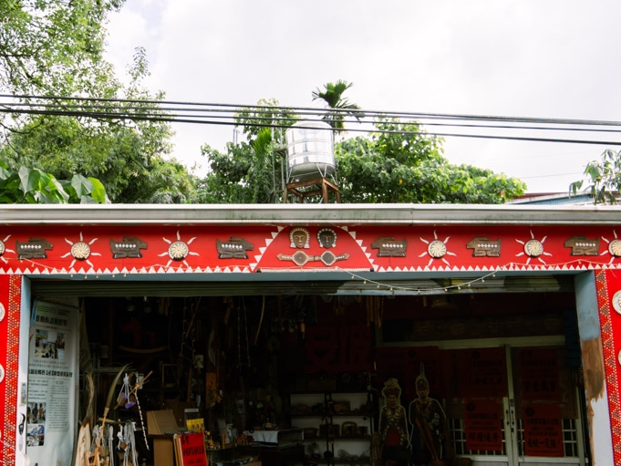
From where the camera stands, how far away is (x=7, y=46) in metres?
8.98

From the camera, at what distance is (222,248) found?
7.71 m

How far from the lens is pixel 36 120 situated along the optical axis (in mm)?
10344

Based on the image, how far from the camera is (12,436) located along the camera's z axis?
22.9 feet

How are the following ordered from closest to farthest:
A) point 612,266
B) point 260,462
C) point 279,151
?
point 612,266
point 260,462
point 279,151

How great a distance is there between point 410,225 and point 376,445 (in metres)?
5.73

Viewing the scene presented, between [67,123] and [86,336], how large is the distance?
9.03 ft

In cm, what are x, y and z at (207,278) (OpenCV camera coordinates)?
(-104, 44, 787)

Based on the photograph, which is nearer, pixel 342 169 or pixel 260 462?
pixel 260 462

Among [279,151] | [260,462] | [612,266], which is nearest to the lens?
[612,266]

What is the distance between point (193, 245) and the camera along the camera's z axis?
765 cm

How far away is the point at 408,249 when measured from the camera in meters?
7.95

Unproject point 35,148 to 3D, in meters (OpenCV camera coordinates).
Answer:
(-4.37, -1.33, 12.38)

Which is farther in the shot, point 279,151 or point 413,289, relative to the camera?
point 279,151

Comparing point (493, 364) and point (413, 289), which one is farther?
point (493, 364)

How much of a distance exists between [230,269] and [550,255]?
3.04m

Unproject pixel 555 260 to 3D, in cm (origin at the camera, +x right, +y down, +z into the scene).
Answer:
(226, 25, 813)

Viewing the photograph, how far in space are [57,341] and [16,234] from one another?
170 cm

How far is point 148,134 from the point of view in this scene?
69.9 ft

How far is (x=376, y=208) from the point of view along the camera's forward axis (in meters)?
7.67

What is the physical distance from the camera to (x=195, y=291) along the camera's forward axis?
830 centimetres

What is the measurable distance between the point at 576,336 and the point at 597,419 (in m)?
1.91

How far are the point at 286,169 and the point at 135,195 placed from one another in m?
8.01
